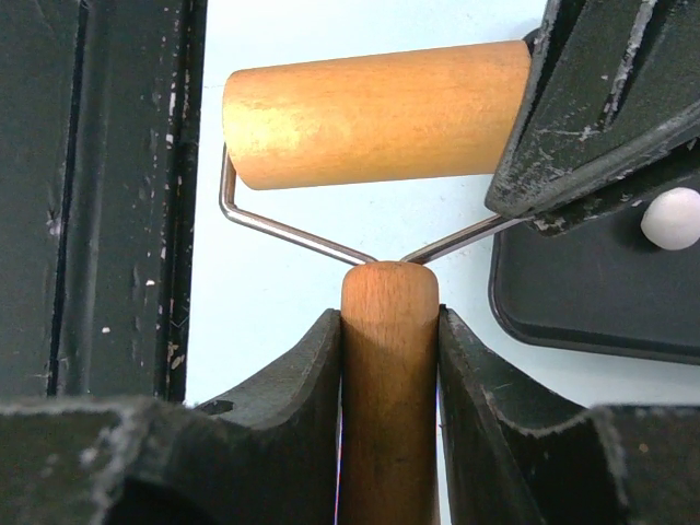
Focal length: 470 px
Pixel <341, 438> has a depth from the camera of 12.5 centimeters.
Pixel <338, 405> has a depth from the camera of 12.7 centimeters.
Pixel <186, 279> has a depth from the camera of 31.8 centimeters.
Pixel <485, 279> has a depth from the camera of 34.1 centimeters.
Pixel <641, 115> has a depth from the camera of 9.7 centimeters.
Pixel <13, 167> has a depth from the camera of 30.8 centimeters.
